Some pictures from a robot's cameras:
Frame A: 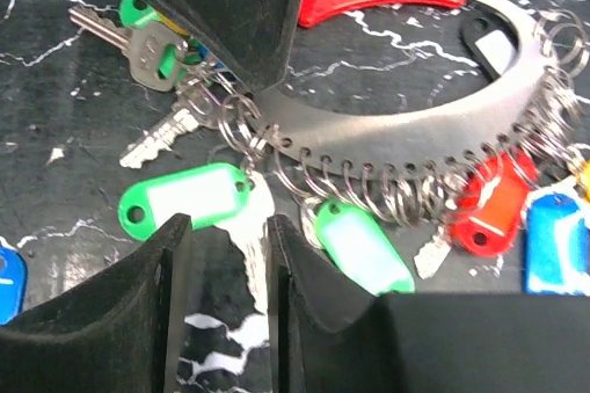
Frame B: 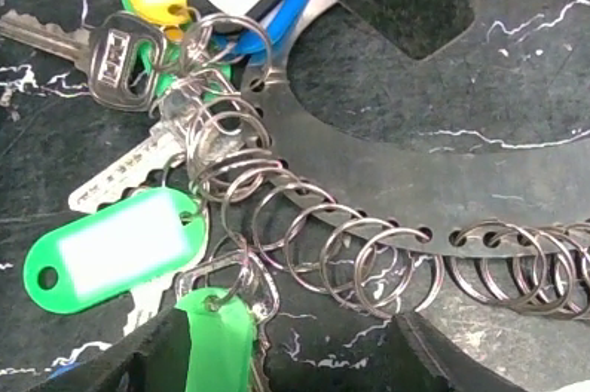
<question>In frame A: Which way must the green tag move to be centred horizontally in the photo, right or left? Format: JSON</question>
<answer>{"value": "right"}</answer>
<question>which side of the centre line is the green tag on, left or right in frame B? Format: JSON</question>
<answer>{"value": "left"}</answer>
